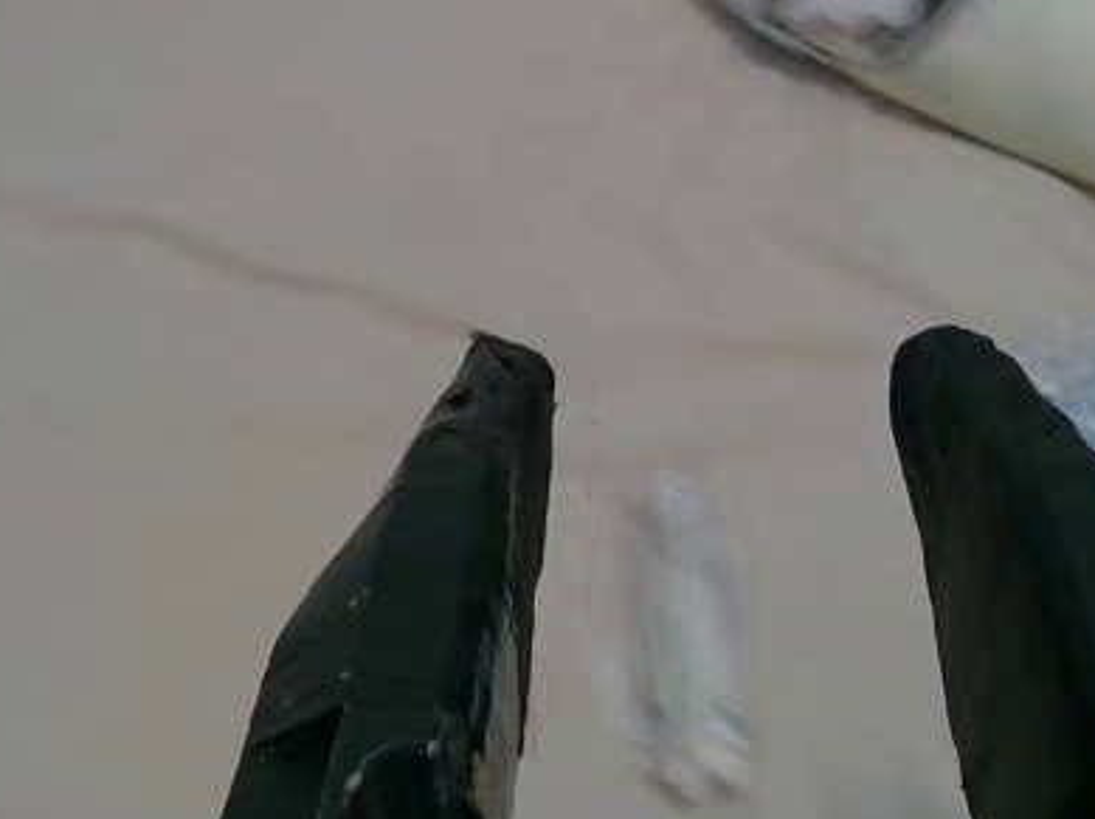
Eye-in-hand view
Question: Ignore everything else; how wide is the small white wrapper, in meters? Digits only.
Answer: 0.046

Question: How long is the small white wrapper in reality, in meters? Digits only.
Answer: 0.142

